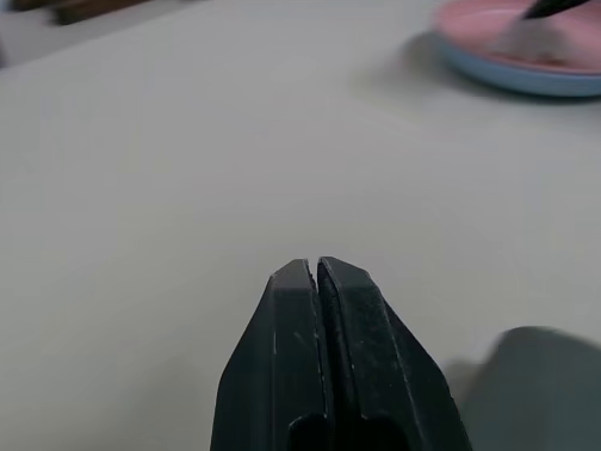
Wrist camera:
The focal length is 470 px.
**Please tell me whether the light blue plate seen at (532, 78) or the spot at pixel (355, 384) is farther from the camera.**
The light blue plate seen at (532, 78).

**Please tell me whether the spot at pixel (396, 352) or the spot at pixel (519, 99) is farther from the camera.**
The spot at pixel (519, 99).

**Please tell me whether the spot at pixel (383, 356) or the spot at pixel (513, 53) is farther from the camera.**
The spot at pixel (513, 53).

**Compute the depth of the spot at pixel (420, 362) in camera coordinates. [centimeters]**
6.7 centimetres.

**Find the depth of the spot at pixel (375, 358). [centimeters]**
6.5 centimetres.

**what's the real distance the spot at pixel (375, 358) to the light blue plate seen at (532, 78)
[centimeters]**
34.8 centimetres.

